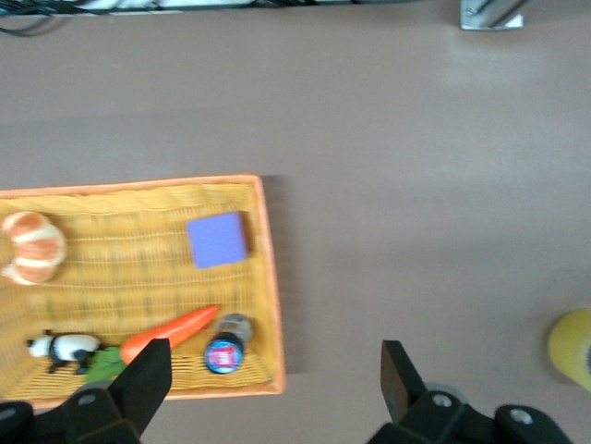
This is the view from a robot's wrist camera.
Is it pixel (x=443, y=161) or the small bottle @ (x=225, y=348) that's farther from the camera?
Pixel (x=443, y=161)
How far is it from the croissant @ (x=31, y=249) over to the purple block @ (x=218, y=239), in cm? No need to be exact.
24 centimeters
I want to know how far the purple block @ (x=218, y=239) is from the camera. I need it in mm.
436 millimeters
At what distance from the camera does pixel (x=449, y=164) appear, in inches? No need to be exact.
20 inches
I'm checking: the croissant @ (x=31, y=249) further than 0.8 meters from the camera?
No
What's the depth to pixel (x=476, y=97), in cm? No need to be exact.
49 centimeters
